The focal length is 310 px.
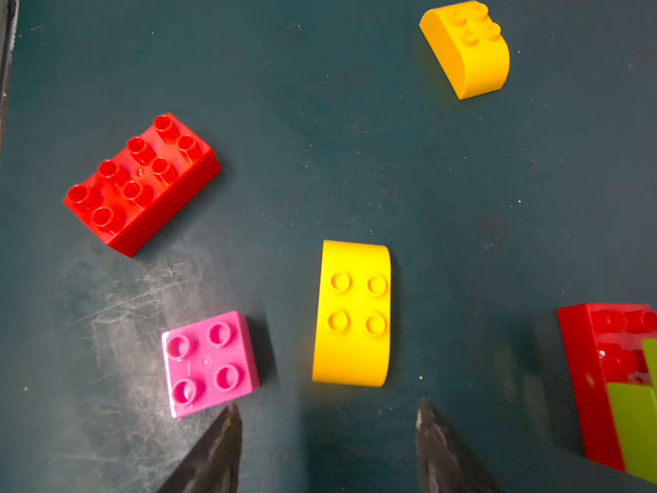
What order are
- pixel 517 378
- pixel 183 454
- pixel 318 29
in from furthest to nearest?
pixel 318 29, pixel 517 378, pixel 183 454

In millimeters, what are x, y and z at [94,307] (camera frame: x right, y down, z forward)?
(-113, 27, 144)

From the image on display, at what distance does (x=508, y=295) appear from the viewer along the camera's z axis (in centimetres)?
16.2

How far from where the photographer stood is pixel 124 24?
198 mm

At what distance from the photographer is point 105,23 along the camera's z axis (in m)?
0.197

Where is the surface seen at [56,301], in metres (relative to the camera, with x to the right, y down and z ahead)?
(-0.131, 0.025, 0.143)

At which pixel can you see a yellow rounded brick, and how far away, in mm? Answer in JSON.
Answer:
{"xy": [352, 311], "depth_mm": 134}

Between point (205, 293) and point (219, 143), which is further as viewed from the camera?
point (219, 143)

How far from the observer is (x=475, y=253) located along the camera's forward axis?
6.62 inches

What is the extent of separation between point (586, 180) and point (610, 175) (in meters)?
0.017

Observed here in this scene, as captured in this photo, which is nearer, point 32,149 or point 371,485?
point 371,485

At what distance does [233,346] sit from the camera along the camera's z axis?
4.95 inches

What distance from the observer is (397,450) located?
136 millimetres

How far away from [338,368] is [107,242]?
116 mm

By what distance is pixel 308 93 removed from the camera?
19.3cm

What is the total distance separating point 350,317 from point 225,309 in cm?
6.2

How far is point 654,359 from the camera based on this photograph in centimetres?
11.7

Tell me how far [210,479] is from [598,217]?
22.4 centimetres
